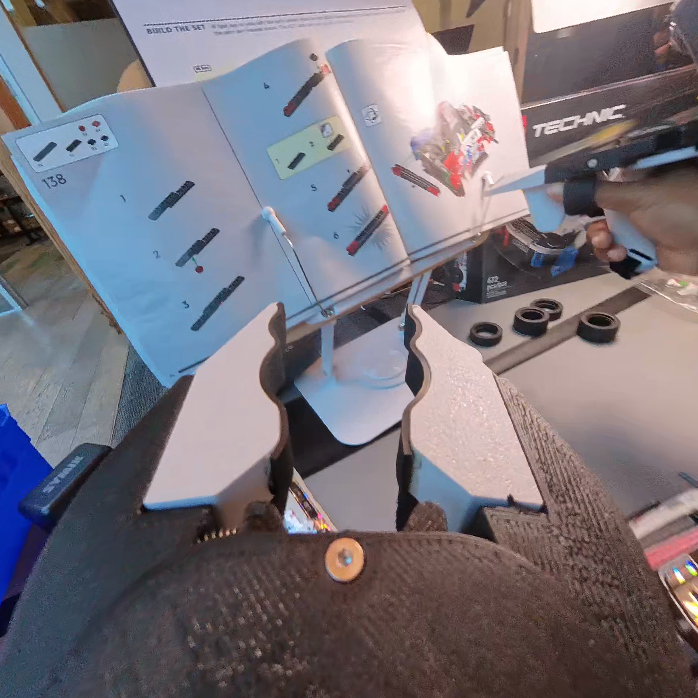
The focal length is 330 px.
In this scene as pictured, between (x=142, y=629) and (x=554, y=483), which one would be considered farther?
(x=554, y=483)

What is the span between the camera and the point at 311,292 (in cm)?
27.1

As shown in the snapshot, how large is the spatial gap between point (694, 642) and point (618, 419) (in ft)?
0.697

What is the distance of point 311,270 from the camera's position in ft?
0.887

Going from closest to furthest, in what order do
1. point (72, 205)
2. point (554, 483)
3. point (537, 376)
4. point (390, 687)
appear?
point (390, 687) → point (554, 483) → point (72, 205) → point (537, 376)

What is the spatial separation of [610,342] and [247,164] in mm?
467

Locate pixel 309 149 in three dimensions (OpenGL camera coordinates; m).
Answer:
(-0.032, 0.162, -0.256)

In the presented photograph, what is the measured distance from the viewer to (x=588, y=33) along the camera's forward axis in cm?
39.0

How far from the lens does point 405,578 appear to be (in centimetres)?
5.0

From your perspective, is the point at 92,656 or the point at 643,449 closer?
the point at 92,656

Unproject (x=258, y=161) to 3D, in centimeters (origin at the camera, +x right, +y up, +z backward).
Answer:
(-7.2, 14.9, -25.1)

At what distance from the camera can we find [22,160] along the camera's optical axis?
208 mm

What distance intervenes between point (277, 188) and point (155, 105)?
0.323ft

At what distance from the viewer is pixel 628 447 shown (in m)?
0.310

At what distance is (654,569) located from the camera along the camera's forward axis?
0.186 meters

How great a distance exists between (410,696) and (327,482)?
310 millimetres

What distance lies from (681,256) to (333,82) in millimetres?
308

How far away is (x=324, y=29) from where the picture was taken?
0.285 meters

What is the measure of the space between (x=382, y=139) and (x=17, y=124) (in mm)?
2339

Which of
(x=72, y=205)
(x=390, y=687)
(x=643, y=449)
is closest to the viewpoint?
(x=390, y=687)

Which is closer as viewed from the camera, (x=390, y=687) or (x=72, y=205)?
(x=390, y=687)

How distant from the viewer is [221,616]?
1.80 inches

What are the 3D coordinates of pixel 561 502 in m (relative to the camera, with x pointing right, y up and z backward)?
(0.040, -0.029, -0.064)
